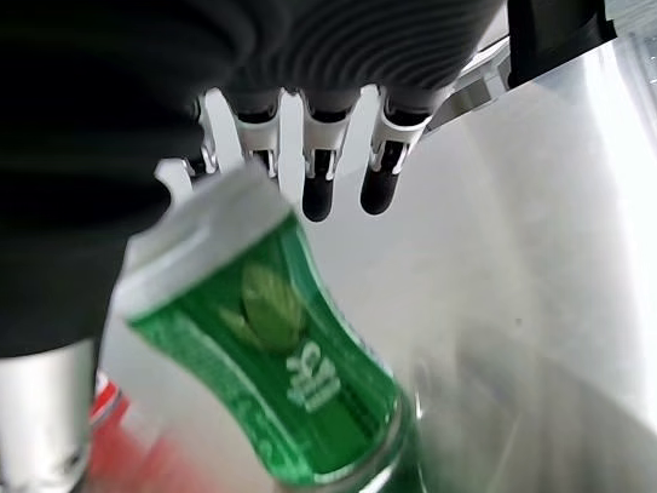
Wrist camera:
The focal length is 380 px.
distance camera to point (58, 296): 71 millimeters
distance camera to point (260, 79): 82 millimeters
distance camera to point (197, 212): 129 millimeters
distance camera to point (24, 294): 67 millimeters
